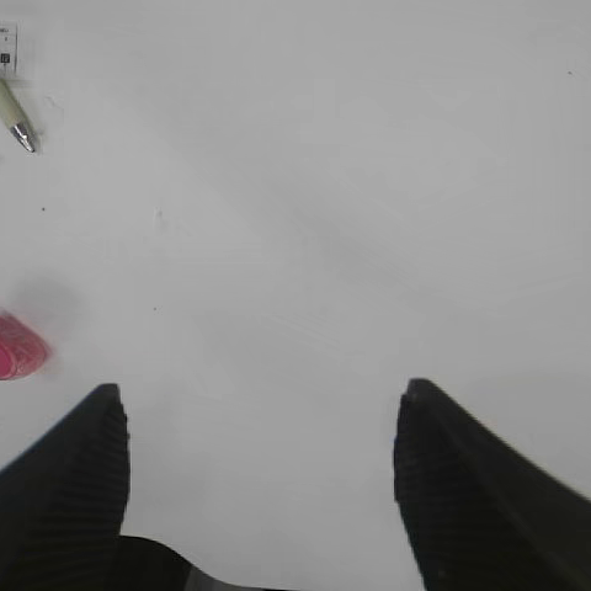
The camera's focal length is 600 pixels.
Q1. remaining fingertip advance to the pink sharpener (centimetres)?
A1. Measured along the approach axis, the fingertips are short of the pink sharpener by 18.2 cm.

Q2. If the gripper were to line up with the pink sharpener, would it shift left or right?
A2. With the gripper as reference, the pink sharpener sits to the left.

